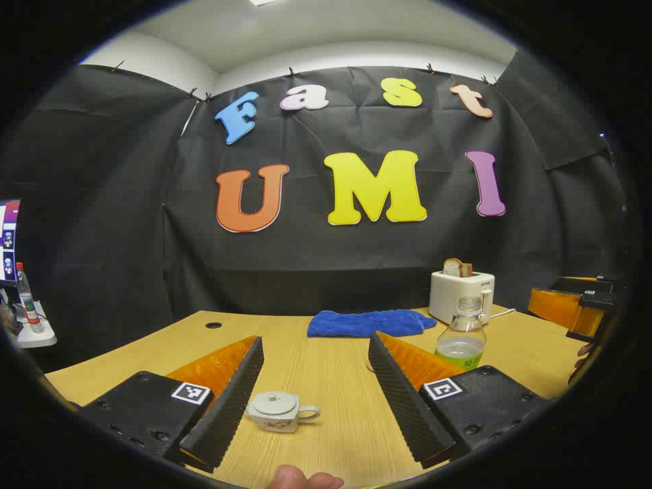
- In terms of distance to the camera, which is greater: point 151,241 or the wooden table seen at 319,379?
- From the camera's viewpoint, the farther of point 151,241 and the wooden table seen at 319,379 is point 151,241.
- Estimate depth: the blue cloth seen at 370,322. Give it in millimetres.
- The picture puts the blue cloth seen at 370,322 at a depth of 550 mm.
- need distance the blue cloth seen at 370,322 to the wooden table seen at 319,379
Give it in millimetres.
- Going straight from the blue cloth seen at 370,322 to the wooden table seen at 319,379 covers 272 mm.
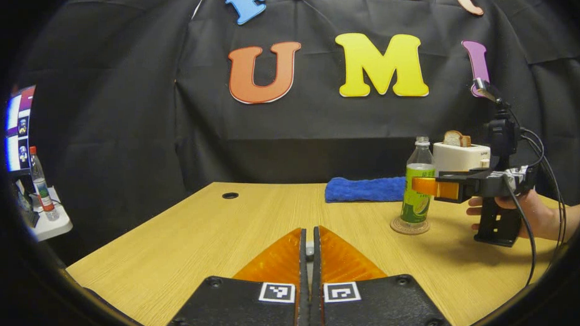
- In terms of distance to the camera, which is greater: the bottle seen at 419,159 or the wooden table seen at 208,237?
- From the camera's viewpoint, the farther of the bottle seen at 419,159 and the wooden table seen at 208,237 is the wooden table.
- Estimate depth: the coaster seen at 408,230. Give it in millimetres.
- The picture puts the coaster seen at 408,230 at a depth of 320 mm.
- need distance the wooden table seen at 208,237 to point 249,88
Give it in millimetres.
- Going straight from the wooden table seen at 208,237 to point 249,88 covers 627 mm.
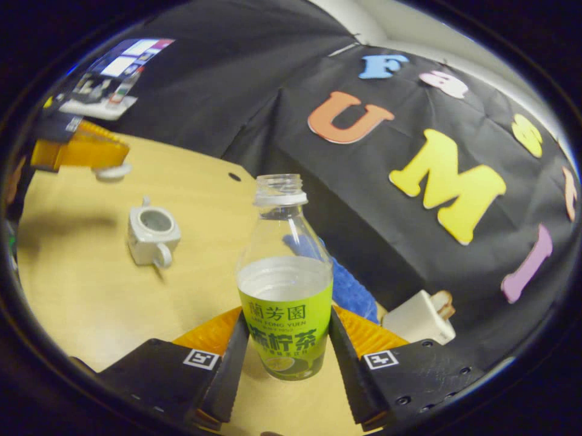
- In terms of distance to the camera, which is greater: point 402,131 or the open white ceramic teapot seen at 152,234?
- From the camera's viewpoint, the farther of point 402,131 and the open white ceramic teapot seen at 152,234 is point 402,131.
- Estimate depth: point 311,280. Give it in millimetres.
- The picture puts point 311,280 at a depth of 93 mm.
- need distance the open white ceramic teapot seen at 152,234 to point 311,280
Give it in millimetres.
- Going straight from the open white ceramic teapot seen at 152,234 to point 311,280 covers 216 mm.
